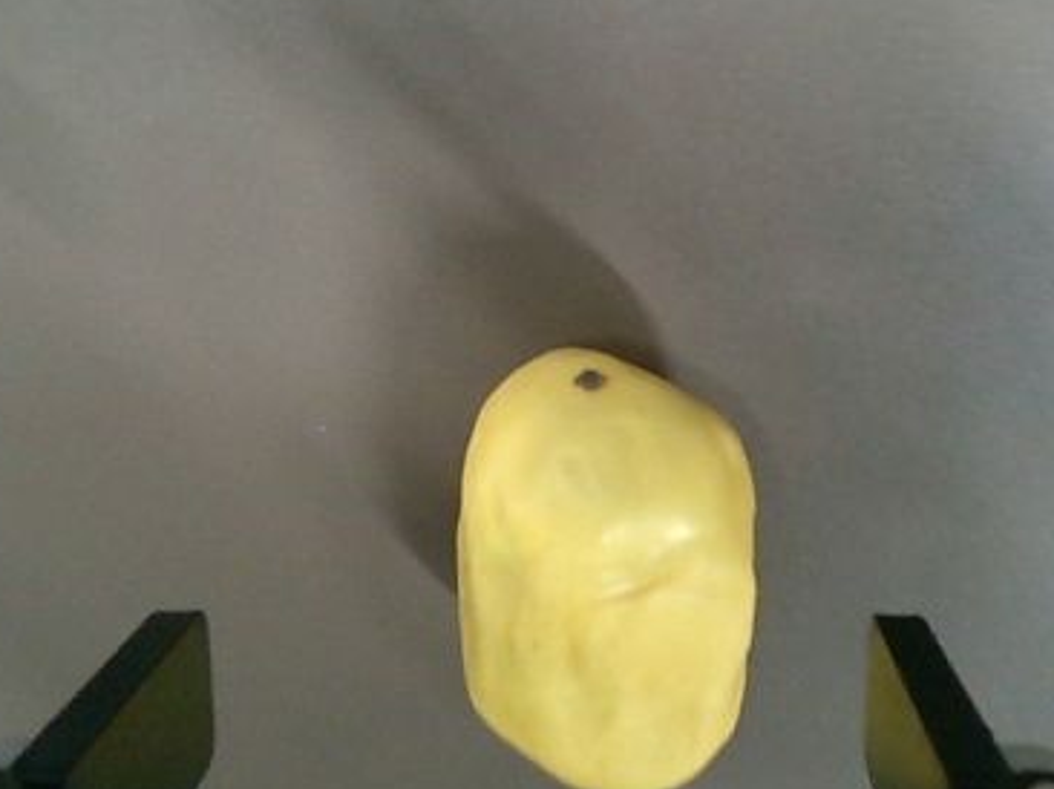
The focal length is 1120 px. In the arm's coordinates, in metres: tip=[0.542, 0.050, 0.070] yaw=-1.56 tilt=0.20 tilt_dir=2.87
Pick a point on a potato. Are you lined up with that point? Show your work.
Potato: at (609, 574)
Where the gripper would land: (544, 666)
Offset right in the image ≈ 0.011 m
Offset up in the image ≈ 0.019 m
Image right, in the arm's axes = (cos(yaw), sin(yaw)) = (cos(-1.56), sin(-1.56)) = (0.011, -1.000)
Image up, in the arm's axes = (-sin(yaw), cos(yaw)) = (1.000, 0.011)
Move = offset right · image right + offset up · image up = 0.011 · (0.011, -1.000) + 0.019 · (1.000, 0.011) = (0.019, -0.011) m
Goal = tip + move = (0.542, 0.050) + (0.019, -0.011) = (0.561, 0.039) m
Length of the move = √(0.019² + (-0.011)²) = 0.022 m
Lined up (within 0.02 m)? 0.022 ≥ 0.02, so no
